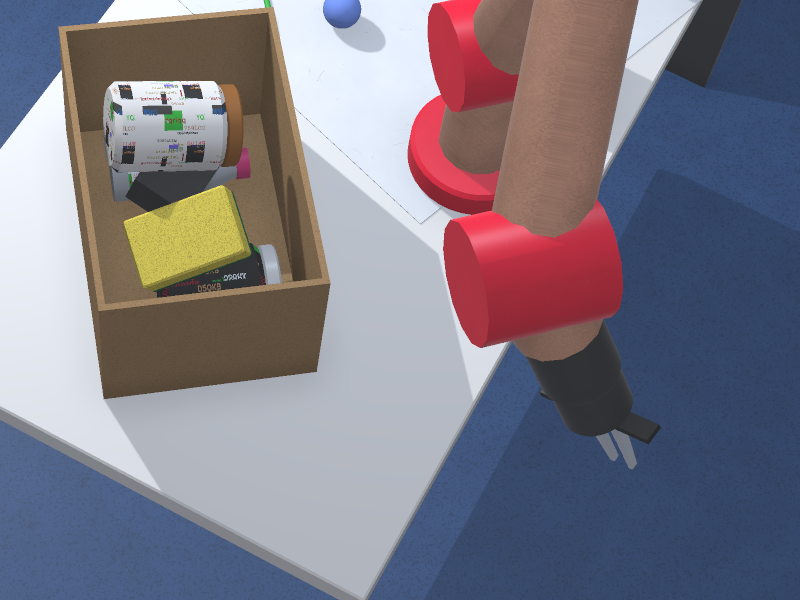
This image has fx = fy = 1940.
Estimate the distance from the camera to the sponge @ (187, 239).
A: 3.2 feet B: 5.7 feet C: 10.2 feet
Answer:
B: 5.7 feet
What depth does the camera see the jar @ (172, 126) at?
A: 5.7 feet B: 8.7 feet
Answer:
A: 5.7 feet
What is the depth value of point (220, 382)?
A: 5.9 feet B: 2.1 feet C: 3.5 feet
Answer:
A: 5.9 feet
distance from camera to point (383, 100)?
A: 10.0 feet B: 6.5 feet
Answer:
B: 6.5 feet
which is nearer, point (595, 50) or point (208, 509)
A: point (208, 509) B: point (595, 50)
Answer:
B: point (595, 50)
